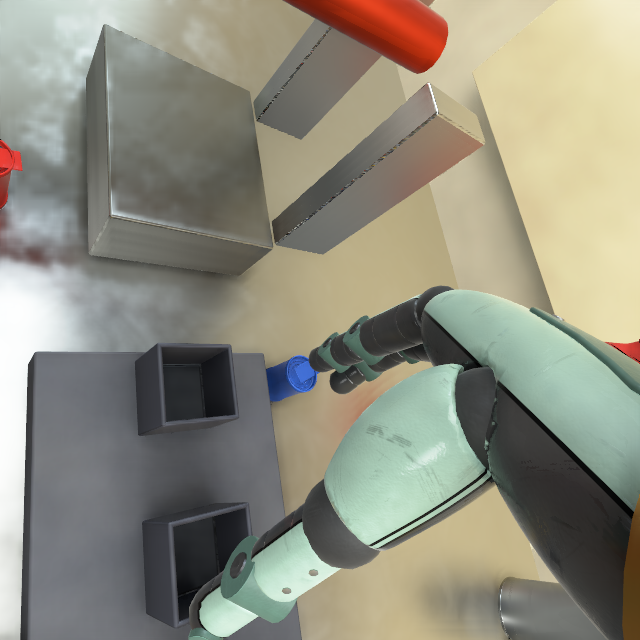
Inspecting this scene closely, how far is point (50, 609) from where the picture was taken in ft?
0.720

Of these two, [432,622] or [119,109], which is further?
[432,622]

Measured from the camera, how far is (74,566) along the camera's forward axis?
0.758ft

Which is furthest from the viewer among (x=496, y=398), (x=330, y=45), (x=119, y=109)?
(x=330, y=45)

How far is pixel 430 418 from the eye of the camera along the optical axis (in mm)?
75

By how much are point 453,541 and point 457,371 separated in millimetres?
474

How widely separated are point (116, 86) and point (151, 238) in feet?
0.380

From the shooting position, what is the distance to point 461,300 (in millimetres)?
101

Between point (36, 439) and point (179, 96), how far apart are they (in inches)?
10.95

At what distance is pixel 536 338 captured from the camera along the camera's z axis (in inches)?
2.96

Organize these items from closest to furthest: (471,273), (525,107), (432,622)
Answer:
(432,622)
(525,107)
(471,273)

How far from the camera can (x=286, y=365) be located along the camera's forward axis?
0.350 meters

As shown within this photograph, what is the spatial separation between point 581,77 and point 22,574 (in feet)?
3.551

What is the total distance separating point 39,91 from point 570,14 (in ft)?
3.215

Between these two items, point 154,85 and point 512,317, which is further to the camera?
point 154,85

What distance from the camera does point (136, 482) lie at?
0.865 ft

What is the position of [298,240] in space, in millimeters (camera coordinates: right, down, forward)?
(-18, -68, 360)

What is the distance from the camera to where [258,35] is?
54.8 cm

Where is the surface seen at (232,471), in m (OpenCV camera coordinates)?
(-0.063, 0.109, 0.305)

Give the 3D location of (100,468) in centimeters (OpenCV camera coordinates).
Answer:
(-13.2, 8.9, 25.4)

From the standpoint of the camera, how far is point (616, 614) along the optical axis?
0.050 m

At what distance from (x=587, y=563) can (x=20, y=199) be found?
370 mm

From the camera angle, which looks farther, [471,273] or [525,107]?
[471,273]
